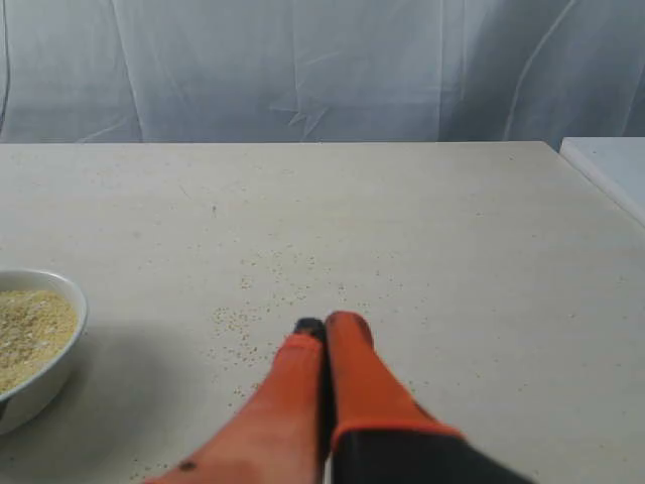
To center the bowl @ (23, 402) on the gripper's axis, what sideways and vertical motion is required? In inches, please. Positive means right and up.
(-6.4, -4.5)
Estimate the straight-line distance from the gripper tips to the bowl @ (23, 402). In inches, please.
9.1
